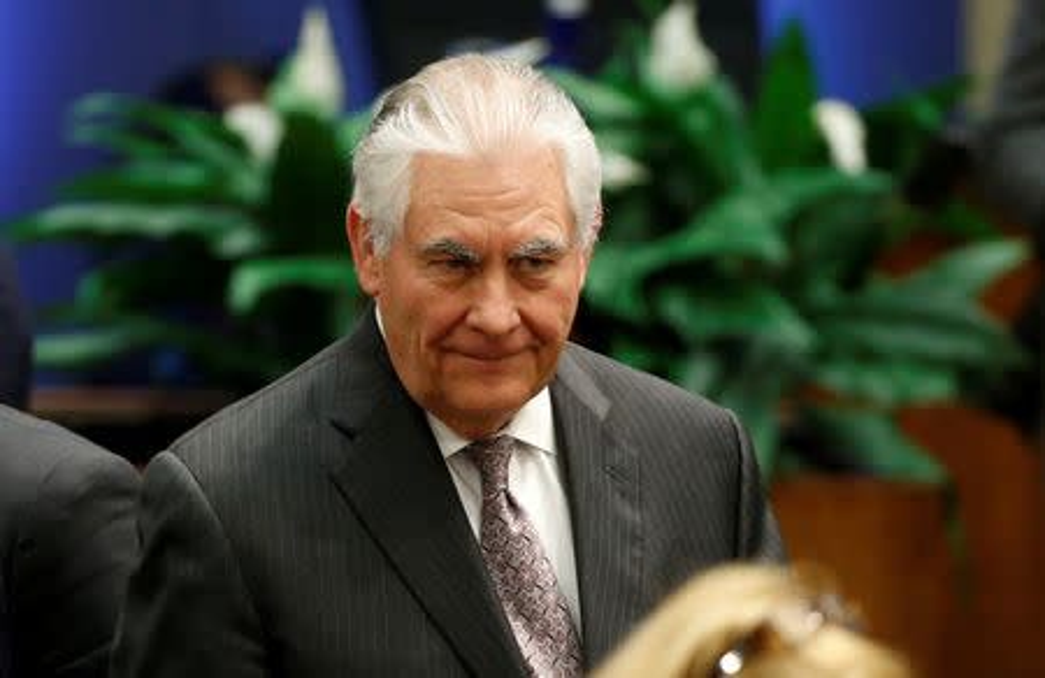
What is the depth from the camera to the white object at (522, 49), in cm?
1238.3
